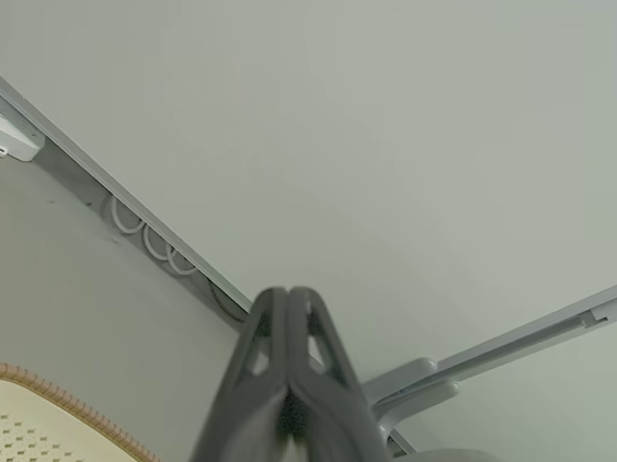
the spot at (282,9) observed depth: 58.7 cm
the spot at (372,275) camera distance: 79.4 cm
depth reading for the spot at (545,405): 94.7 cm
